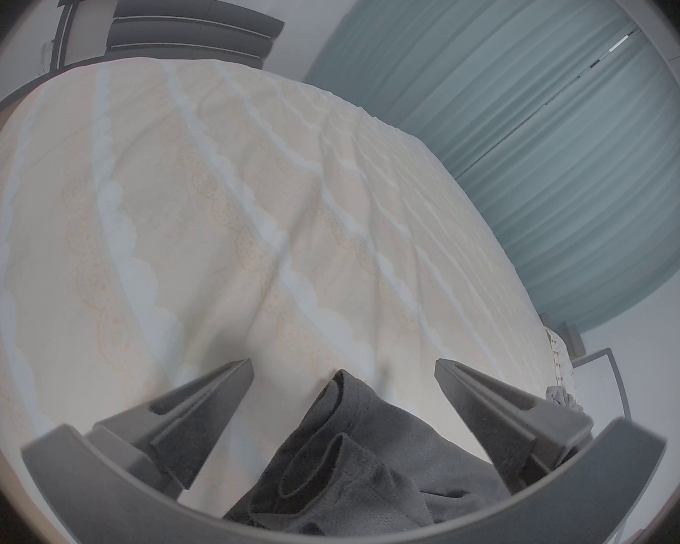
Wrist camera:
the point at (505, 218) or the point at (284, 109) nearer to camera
The point at (284, 109) is in front.
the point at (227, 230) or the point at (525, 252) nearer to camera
The point at (227, 230) is in front.
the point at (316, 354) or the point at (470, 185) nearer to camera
The point at (316, 354) is in front.
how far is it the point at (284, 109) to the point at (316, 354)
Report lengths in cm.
roughly 29.0 centimeters
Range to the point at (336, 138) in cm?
That's 24.7 centimeters.
